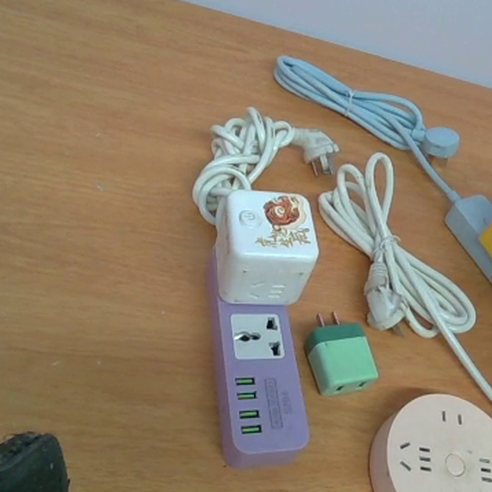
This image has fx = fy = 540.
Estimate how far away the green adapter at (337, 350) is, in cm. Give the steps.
Actual size ≈ 5.1 cm
Edge pixels: (329, 324), (351, 392)
Size in the image = √((351 − 329)² + (392 − 324)²) = 71 px
Distance = focal length × actual size ÷ size in the image = 540 × 5.1 ÷ 71 = 38.8 cm
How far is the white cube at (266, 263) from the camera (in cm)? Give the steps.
Actual size ≈ 7.3 cm
Edge pixels: (265, 302), (269, 192)
Size in the image = √((269 − 265)² + (302 − 192)²) = 110 px
Distance = focal length × actual size ÷ size in the image = 540 × 7.3 ÷ 110 = 35.8 cm
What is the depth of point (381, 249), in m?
0.452
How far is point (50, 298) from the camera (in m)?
0.364
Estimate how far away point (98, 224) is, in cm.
40.9
